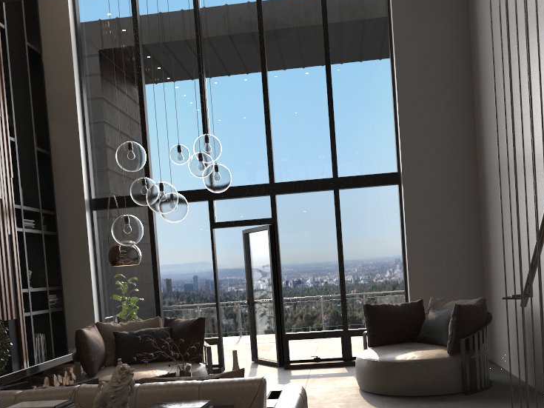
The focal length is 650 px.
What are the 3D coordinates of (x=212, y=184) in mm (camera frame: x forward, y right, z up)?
(5363, -482, 150)

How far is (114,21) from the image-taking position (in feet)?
31.0

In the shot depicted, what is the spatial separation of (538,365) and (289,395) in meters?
3.50

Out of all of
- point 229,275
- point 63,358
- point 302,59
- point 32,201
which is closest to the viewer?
point 63,358

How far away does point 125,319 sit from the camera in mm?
9037

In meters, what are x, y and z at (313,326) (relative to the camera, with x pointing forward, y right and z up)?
(8.74, 0.57, -1.68)

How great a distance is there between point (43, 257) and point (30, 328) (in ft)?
3.36

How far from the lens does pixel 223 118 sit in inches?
360

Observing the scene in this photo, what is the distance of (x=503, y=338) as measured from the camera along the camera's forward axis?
7.38 meters

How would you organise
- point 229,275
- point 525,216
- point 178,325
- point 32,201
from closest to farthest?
point 525,216 < point 178,325 < point 32,201 < point 229,275

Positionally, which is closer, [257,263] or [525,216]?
[525,216]

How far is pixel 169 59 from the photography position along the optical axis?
9.30 meters

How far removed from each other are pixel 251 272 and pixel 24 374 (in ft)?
11.9

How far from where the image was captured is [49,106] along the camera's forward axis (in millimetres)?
9141

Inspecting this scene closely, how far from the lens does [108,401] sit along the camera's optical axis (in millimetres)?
2893

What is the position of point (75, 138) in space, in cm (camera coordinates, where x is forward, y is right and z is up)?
(906, -269, 87)

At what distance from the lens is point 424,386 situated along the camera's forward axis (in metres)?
6.10

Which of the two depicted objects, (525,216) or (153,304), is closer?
(525,216)

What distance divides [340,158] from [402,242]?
140 centimetres

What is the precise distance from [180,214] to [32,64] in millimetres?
5171

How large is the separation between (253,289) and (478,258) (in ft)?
10.4

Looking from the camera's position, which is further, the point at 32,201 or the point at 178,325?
the point at 32,201

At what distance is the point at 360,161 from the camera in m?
8.89
